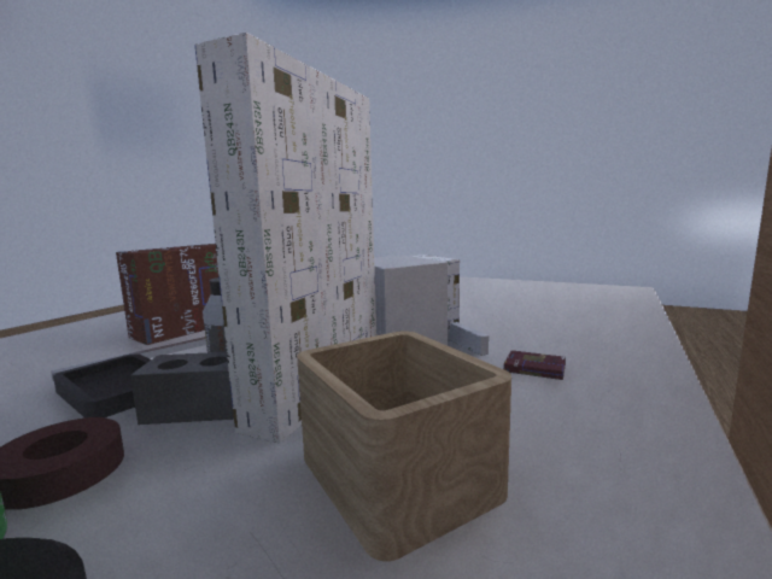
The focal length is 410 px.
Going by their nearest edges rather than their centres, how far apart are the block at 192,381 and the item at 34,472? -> about 1.0 in
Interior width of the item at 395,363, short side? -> about 2.9 in
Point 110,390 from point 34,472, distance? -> about 5.6 in
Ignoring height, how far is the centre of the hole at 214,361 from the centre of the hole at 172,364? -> about 1.2 in
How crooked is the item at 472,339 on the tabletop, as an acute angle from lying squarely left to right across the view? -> about 66°
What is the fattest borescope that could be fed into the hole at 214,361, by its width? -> about 0.9 in
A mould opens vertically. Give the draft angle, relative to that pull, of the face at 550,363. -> about 89°
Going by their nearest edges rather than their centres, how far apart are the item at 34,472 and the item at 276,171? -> about 2.8 in
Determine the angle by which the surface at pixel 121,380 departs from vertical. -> about 90°
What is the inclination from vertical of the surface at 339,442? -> about 0°
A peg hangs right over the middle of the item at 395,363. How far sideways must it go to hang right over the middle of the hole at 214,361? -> about 6.7 in
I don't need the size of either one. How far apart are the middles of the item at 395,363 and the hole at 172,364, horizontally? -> about 7.7 in
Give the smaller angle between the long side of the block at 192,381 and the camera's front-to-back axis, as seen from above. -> about 86°
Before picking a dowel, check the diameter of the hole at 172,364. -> about 0.9 in
